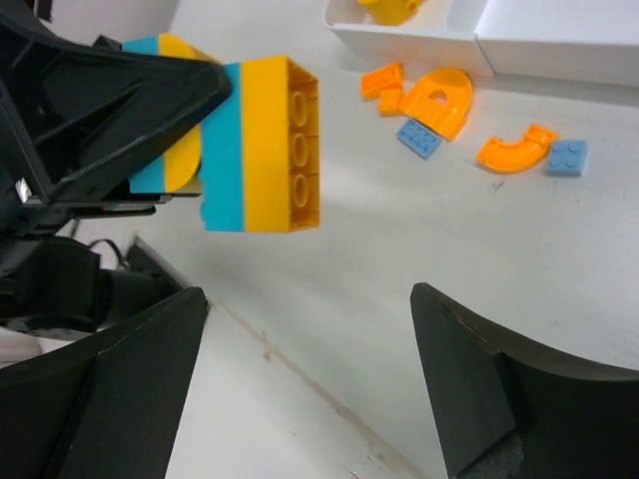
[request] bigger irl: the small light blue brick @ (x=566, y=157) or the yellow-orange brick @ (x=281, y=145)? Answer in JSON.
[reply] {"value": "yellow-orange brick"}
[request] For a robot that picked up the orange arch @ (x=439, y=100), which way would it carry it to reach the yellow-orange brick @ (x=281, y=145), left or right in the frame? Answer in JSON.
[reply] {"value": "left"}
[request] Is the light blue plate @ (x=419, y=138) too wide for the robot's fingers, which open to 0.7cm? Answer in JSON.
[reply] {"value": true}
